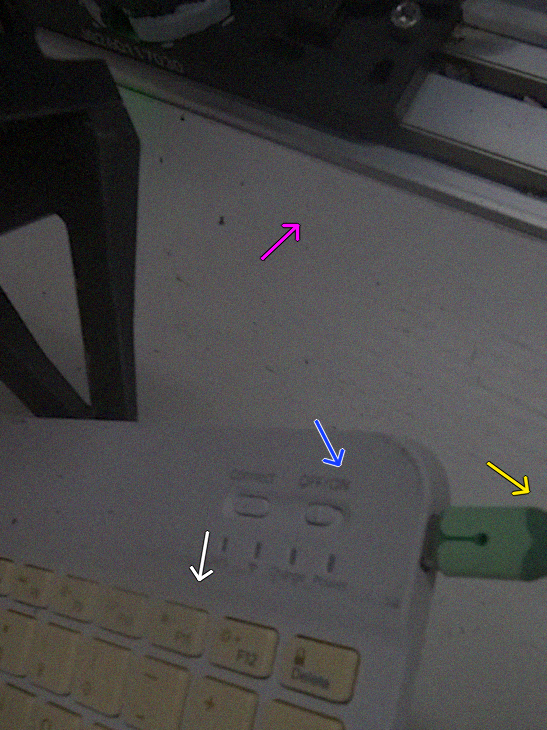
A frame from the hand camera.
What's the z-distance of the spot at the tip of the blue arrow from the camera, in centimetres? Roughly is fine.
12 centimetres
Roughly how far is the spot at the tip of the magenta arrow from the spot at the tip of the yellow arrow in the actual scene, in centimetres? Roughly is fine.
12 centimetres
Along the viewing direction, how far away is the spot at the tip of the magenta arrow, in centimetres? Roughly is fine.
27 centimetres
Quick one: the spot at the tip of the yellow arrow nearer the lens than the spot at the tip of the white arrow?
nope
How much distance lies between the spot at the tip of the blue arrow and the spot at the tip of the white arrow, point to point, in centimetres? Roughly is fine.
3 centimetres
